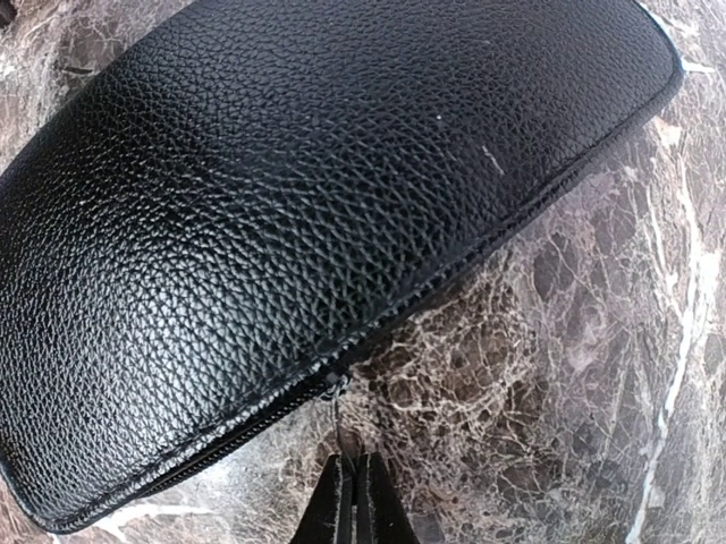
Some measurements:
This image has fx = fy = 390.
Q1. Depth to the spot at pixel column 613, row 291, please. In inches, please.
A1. 4.1

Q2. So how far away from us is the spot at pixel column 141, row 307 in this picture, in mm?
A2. 69

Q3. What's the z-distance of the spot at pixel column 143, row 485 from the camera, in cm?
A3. 6.4

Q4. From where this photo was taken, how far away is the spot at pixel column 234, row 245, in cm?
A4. 7.0

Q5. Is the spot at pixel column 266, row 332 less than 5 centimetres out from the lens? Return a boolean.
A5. false

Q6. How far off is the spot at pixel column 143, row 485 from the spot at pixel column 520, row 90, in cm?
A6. 11.6

